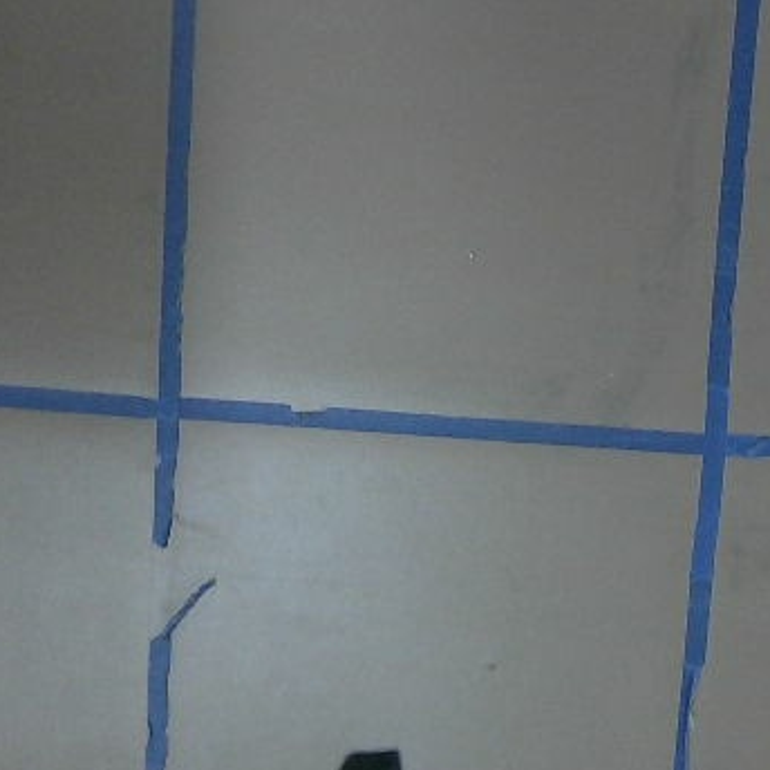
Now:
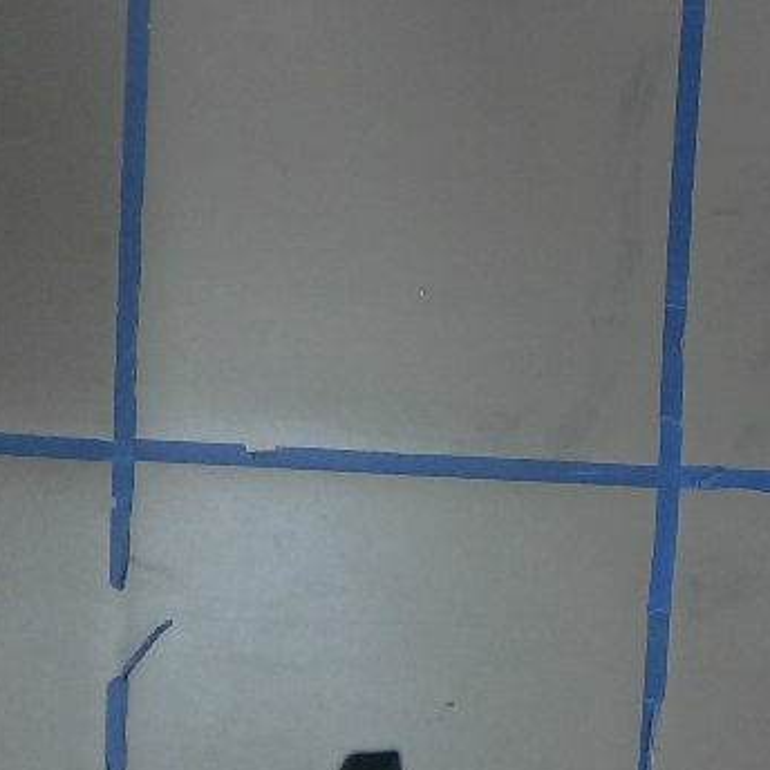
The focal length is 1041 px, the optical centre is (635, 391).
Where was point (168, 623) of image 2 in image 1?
[211, 582]
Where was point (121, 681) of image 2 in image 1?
[164, 639]
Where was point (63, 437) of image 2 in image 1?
[107, 394]
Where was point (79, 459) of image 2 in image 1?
[124, 417]
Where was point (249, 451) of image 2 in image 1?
[295, 411]
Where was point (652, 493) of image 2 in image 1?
[697, 461]
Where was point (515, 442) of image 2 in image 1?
[562, 406]
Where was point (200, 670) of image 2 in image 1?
[242, 628]
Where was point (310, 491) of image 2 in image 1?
[355, 452]
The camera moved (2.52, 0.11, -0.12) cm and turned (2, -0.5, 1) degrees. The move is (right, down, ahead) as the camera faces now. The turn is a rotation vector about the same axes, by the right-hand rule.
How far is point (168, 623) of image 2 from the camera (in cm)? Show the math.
Match in image 1: (211, 582)
Lens distortion: small
With the camera's turn undone = (211, 582) rotated by (-2, 0.5, -1) degrees = (222, 626)
Shift in x = 222 - 168 = 54 px
Pixels from centre = 222 - 635 = -413 px
Depth = (focal length * move right - pixels from centre * move ahead) / shift = (1041 * 2.52 - (-413) * (-0.12)) / 54 = (2623.32 - 49.56) / 54 = 2573.76 / 54 = 47.7 cm
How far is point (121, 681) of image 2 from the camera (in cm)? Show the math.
Match in image 1: (164, 639)
Lens distortion: small
With the camera's turn undone = (164, 639) rotated by (-2, 0.5, -1) degrees = (175, 685)
Shift in x = 175 - 121 = 54 px
Pixels from centre = 175 - 635 = -460 px
Depth = (focal length * move right - pixels from centre * move ahead) / shift = (1041 * 2.52 - (-460) * (-0.12)) / 54 = (2623.32 - 55.2) / 54 = 2568.12 / 54 = 47.6 cm
